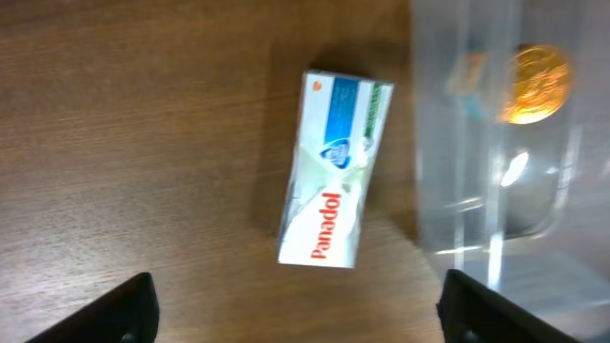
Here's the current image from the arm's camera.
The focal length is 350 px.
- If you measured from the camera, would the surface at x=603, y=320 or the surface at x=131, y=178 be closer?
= surface at x=131, y=178
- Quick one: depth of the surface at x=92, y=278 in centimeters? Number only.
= 24.6
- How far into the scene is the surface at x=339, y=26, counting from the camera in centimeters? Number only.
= 20.7
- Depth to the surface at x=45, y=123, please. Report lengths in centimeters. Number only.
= 20.9
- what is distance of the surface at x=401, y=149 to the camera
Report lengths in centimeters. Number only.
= 23.5
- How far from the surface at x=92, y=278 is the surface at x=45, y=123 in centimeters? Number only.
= 11.3
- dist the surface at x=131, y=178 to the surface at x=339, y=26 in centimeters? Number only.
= 16.4
